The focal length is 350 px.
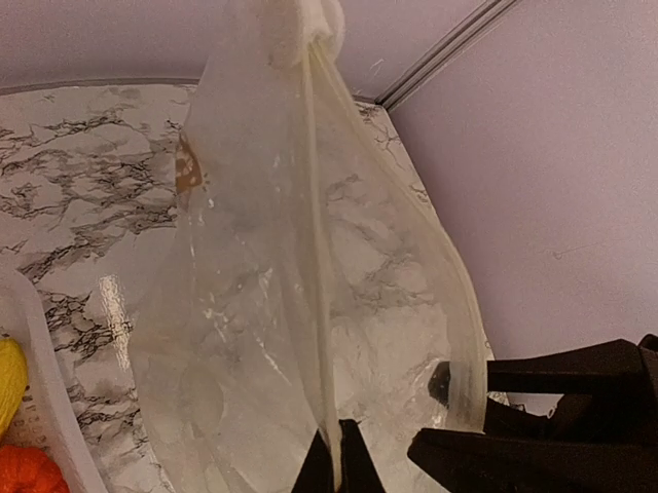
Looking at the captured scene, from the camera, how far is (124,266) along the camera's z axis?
1.011ft

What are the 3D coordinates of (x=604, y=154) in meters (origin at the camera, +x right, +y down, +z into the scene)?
(0.438, -0.161, 0.433)

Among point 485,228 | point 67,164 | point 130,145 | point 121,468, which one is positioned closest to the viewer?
point 121,468

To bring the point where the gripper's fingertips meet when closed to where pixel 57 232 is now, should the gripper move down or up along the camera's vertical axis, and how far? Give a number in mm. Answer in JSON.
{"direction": "up", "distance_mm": 74}

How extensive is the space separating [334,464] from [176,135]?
0.431 metres

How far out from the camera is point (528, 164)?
54.0cm

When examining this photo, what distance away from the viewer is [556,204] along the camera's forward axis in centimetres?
51.4

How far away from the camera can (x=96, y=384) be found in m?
0.252

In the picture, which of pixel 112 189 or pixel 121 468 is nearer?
pixel 121 468

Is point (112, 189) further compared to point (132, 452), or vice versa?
point (112, 189)

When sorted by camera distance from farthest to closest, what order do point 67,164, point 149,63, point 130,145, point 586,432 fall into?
1. point 149,63
2. point 130,145
3. point 67,164
4. point 586,432

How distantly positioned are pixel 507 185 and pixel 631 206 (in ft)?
0.771

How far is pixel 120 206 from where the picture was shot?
0.324m

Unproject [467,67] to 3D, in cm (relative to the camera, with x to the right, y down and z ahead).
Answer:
(26.1, -36.9, 58.7)

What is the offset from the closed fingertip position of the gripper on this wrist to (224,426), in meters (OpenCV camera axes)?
(-0.106, 0.111, 0.196)

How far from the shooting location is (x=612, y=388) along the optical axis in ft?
0.291

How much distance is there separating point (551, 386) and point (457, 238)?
61.1 centimetres

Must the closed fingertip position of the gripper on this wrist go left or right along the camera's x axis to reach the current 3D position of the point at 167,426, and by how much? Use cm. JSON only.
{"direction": "left", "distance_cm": 15.9}

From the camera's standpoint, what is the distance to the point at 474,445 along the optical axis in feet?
0.281

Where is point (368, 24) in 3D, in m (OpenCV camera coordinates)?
(0.055, -0.378, 0.486)

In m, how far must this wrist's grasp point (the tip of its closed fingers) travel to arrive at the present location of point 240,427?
0.247

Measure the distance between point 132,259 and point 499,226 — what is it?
59.7 cm

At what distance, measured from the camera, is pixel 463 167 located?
64.1 cm

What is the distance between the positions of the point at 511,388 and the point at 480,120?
0.612 meters

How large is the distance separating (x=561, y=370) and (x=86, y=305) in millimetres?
362

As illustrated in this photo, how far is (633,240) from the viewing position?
0.418 metres

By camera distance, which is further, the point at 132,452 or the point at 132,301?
the point at 132,301
